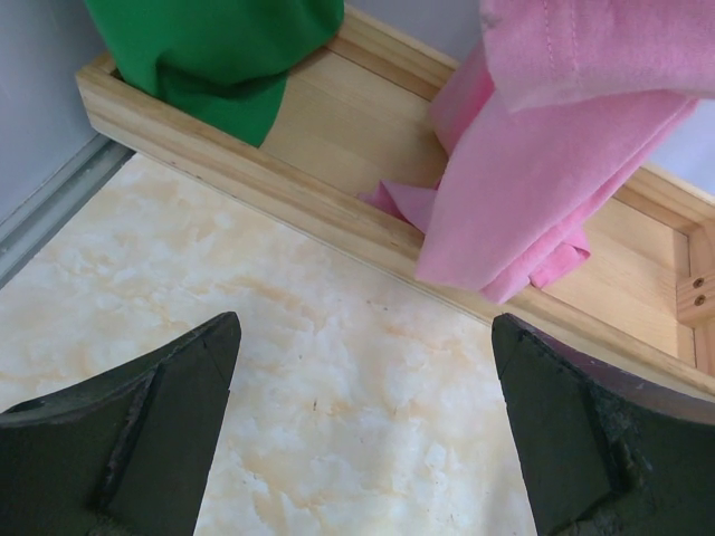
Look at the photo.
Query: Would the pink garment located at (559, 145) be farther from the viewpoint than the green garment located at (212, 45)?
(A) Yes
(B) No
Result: B
